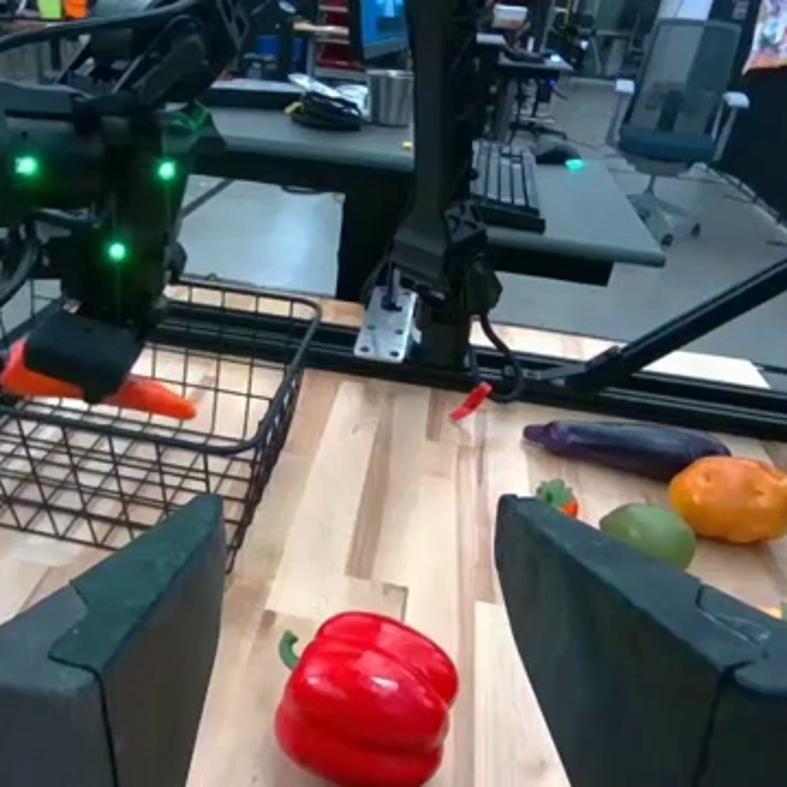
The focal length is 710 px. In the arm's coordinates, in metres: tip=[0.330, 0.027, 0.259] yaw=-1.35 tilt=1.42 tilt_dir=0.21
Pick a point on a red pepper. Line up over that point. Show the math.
Red pepper: at (372, 680)
Spot straight below the gripper: below the picture
Error right in the picture ≈ 0.039 m
Error up in the picture ≈ 0.137 m
Picture right, in the arm's axes = (cos(yaw), sin(yaw)) = (cos(-1.35), sin(-1.35)) = (0.219, -0.976)
Picture up, in the arm's axes = (-sin(yaw), cos(yaw)) = (0.976, 0.219)
Move = error right × picture right + error up × picture up = 0.039 × (0.219, -0.976) + 0.137 × (0.976, 0.219) = (0.142, -0.008) m
Target = tip + move = (0.330, 0.027) + (0.142, -0.008) = (0.472, 0.019) m
Distance to move = √(0.142² + (-0.008)²) = 0.142 m
Lined up to begin with (within 0.02 m)? 0.142 ≥ 0.02, so no
